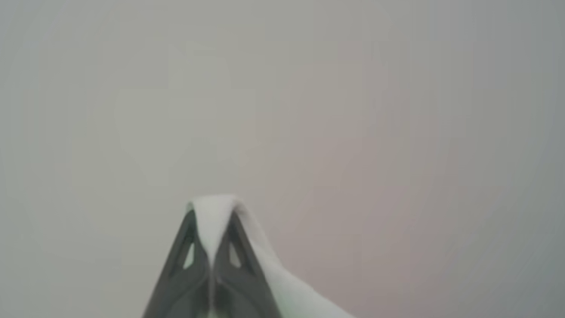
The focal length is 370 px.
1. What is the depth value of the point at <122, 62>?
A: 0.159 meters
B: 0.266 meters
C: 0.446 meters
B
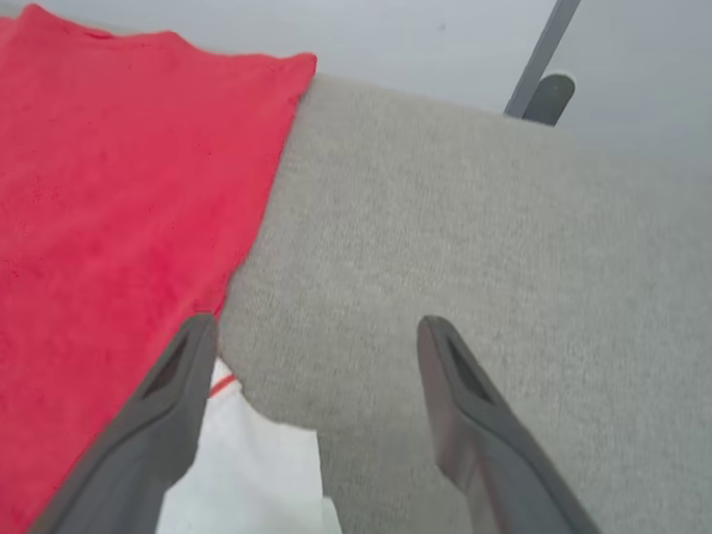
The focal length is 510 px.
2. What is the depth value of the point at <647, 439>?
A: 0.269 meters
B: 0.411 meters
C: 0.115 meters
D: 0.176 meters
A
